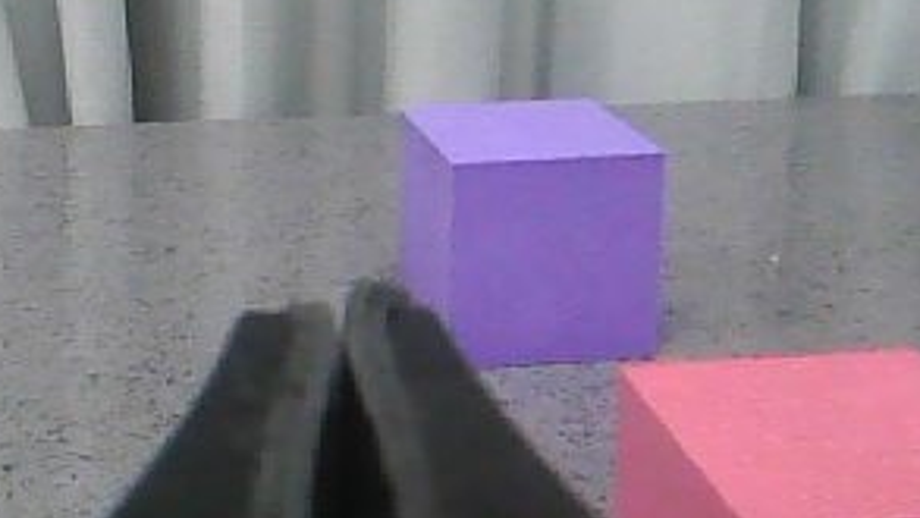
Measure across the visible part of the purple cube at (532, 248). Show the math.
True size ≈ 7.8 cm
Endpoints: (532, 102), (532, 362)
Size in the image = 362 − 102 = 260 px
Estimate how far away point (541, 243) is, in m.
0.419
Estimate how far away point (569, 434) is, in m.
0.387
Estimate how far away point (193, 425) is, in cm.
9.7
